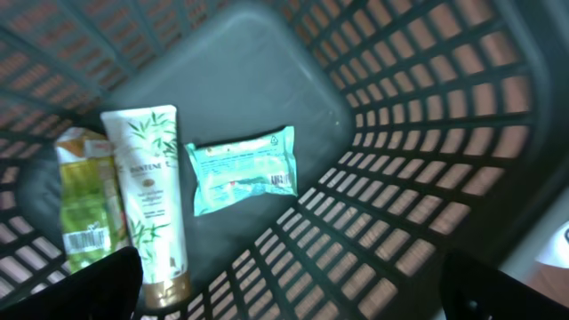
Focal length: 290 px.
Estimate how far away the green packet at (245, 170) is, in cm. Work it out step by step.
Physical size ≈ 11.7 cm
Endpoints: (197, 179), (295, 162)
Size in pixels = √((295 - 197)² + (179 - 162)²) = 99 px
Distance from the camera = focal length · physical size / size in pixels = 290 · 11.7 / 99 = 34.3 cm
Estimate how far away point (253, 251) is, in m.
0.335
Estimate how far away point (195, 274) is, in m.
0.349
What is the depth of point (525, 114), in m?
0.195
